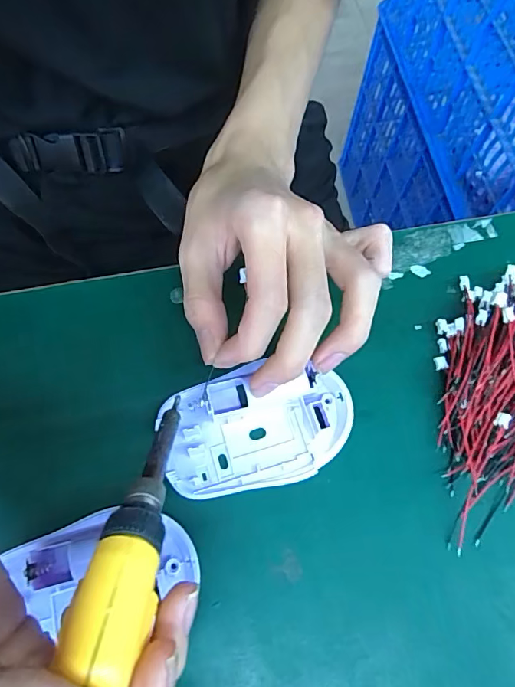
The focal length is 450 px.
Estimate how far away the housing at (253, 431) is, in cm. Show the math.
Edges: (155, 430), (348, 391)
Physical size ~ 9.9 cm
Size in the image = sqrt((348 - 155)**2 + (430 - 391)**2) = 197 px
Depth = focal length * physical size / size in the image = 450 * 9.9 / 197 = 22.6 cm
